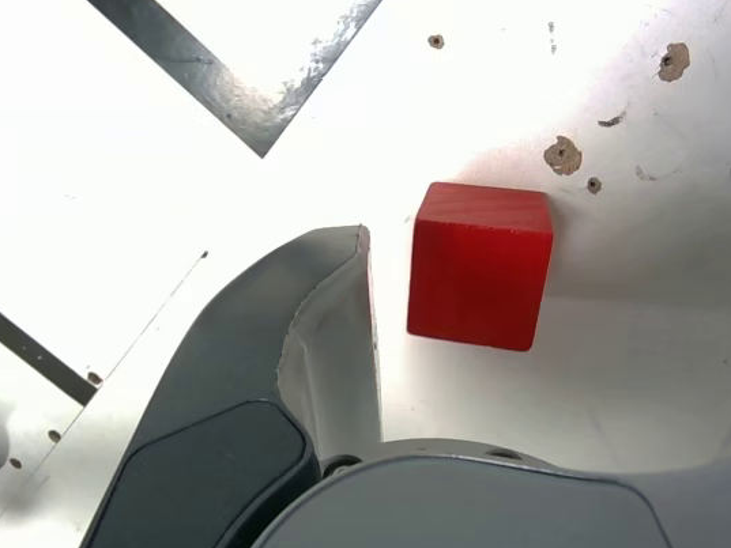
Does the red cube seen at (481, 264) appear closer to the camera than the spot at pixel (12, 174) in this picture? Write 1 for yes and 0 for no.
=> 1
